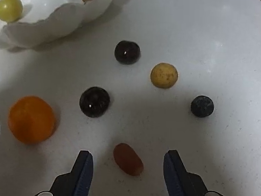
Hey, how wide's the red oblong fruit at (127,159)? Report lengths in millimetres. 18 millimetres
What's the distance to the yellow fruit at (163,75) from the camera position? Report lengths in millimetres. 206 millimetres
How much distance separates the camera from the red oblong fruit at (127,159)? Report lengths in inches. 6.5 inches
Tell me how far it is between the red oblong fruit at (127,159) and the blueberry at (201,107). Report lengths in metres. 0.081 metres
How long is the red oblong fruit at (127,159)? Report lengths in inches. 1.2 inches
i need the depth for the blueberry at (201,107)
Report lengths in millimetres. 187 millimetres
